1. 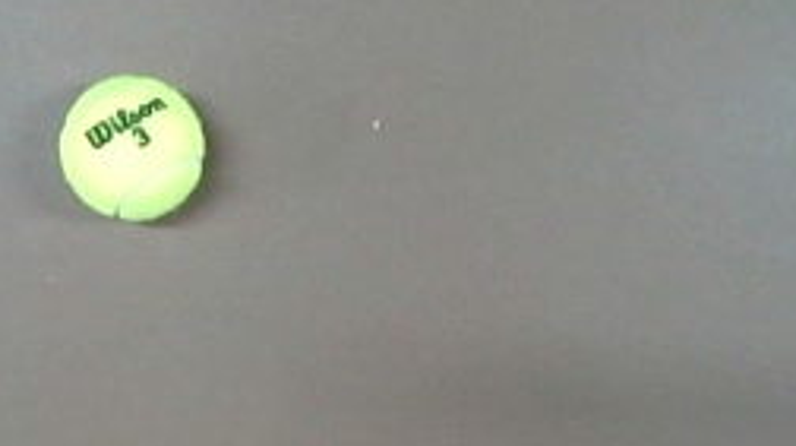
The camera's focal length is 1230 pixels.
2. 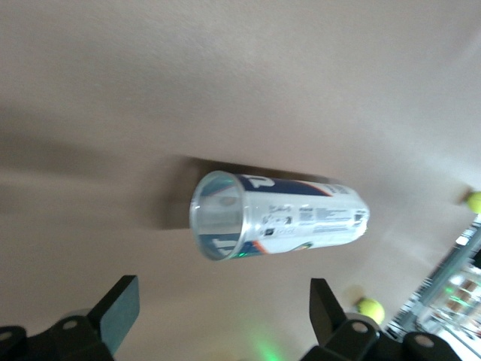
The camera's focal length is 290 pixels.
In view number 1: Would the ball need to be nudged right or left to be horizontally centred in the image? right
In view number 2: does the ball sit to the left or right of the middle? right
